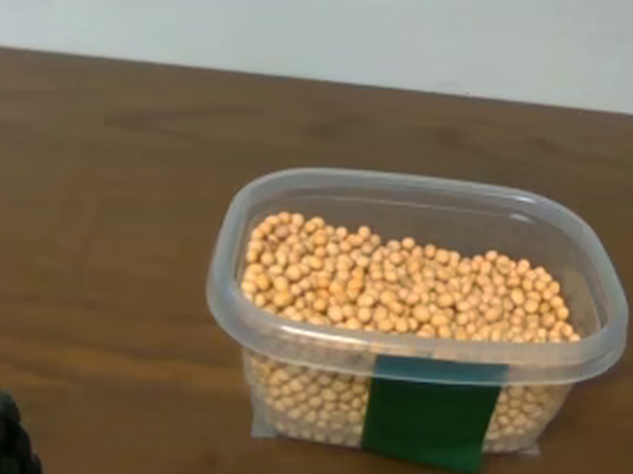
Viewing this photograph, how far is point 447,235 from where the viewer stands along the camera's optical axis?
0.340 metres

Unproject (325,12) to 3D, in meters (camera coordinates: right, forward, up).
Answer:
(0.008, 0.578, 0.175)

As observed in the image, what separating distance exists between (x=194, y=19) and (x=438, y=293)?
37.3 cm

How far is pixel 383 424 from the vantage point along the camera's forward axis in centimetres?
28.0

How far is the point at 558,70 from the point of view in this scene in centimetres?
59.1

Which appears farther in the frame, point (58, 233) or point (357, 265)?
point (58, 233)

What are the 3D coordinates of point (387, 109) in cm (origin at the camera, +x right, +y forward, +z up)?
(5.6, 57.0, 9.8)

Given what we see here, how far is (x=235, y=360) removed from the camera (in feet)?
1.117

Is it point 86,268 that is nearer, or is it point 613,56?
point 86,268

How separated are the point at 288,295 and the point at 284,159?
0.220m

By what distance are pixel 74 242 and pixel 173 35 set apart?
0.823 ft

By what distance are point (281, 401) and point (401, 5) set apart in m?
0.384

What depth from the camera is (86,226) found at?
41.8 centimetres

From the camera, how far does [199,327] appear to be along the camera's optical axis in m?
0.357

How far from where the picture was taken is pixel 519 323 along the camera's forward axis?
0.950 ft

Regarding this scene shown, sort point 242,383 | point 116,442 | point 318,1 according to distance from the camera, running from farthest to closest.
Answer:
point 318,1 > point 242,383 > point 116,442

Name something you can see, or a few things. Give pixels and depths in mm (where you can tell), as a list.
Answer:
- clear tub [415,307]
- green label [433,417]: 274 mm

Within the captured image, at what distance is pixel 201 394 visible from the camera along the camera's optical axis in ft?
1.059
